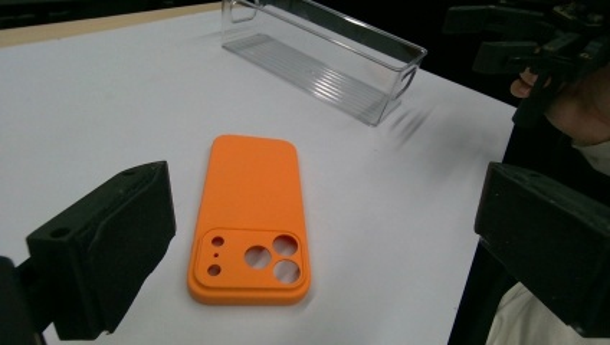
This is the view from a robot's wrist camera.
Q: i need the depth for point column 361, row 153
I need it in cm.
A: 32.4
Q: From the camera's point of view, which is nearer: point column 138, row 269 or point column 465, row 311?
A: point column 138, row 269
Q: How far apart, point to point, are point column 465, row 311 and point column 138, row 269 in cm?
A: 22.5
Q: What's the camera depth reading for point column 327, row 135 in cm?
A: 33.5
